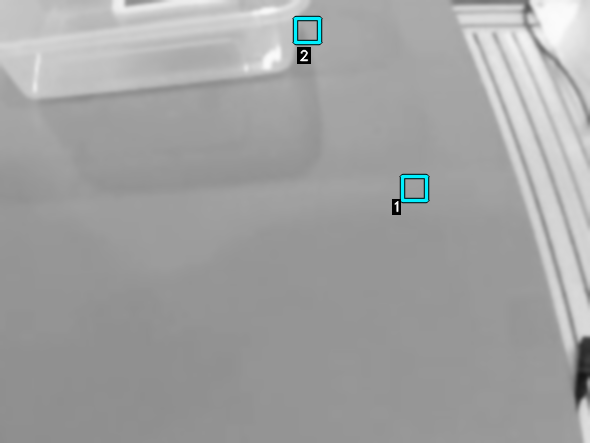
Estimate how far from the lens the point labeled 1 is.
The distance between the camera and the point labeled 1 comes out to 609 millimeters.

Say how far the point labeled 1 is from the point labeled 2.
The direct distance between the point labeled 1 and the point labeled 2 works out to 231 millimeters.

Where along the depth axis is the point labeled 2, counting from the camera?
Along the camera's viewing axis, the point labeled 2 is 722 millimeters out.

